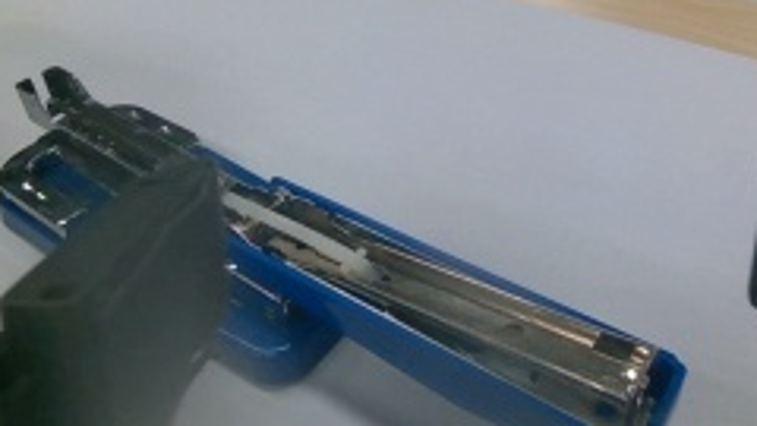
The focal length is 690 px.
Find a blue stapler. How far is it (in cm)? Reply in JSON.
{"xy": [537, 367], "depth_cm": 13.2}
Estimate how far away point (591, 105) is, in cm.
26.2
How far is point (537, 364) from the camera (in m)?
0.132
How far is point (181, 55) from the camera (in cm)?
30.9
